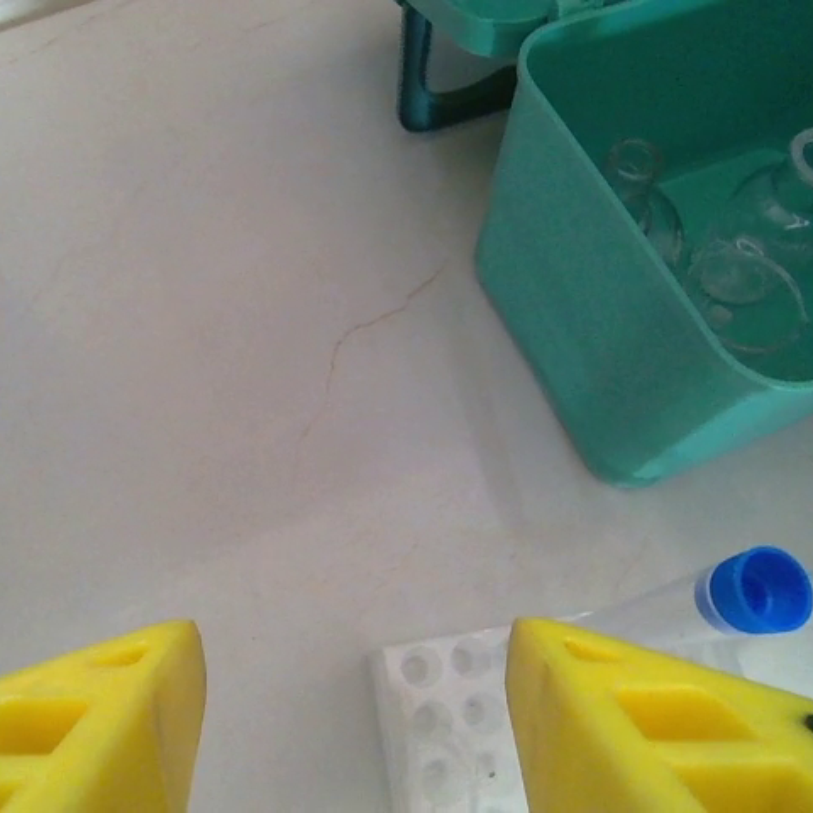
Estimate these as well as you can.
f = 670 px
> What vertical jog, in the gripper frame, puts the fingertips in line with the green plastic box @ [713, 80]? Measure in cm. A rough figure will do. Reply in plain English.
Shift 8 cm up.
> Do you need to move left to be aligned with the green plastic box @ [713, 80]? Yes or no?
No.
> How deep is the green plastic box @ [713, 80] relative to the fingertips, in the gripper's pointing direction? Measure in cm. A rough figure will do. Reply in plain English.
Around 27 cm to go.
